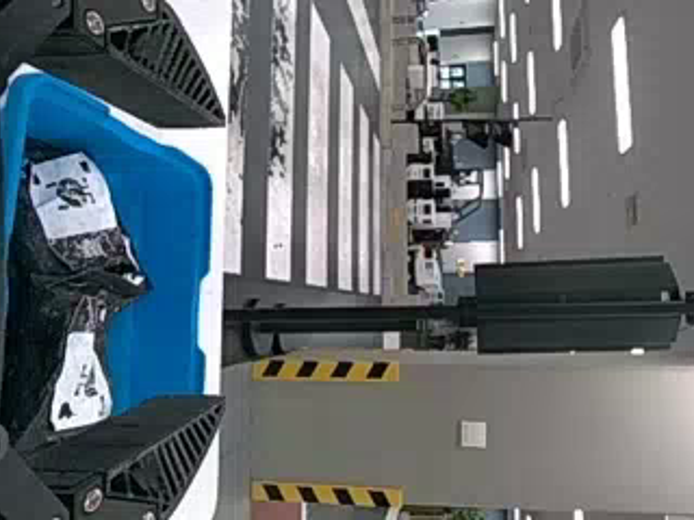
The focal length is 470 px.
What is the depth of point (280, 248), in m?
3.003
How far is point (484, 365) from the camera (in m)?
2.387
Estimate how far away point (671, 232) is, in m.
3.546
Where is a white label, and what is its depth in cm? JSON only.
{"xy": [70, 189], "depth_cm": 37.5}
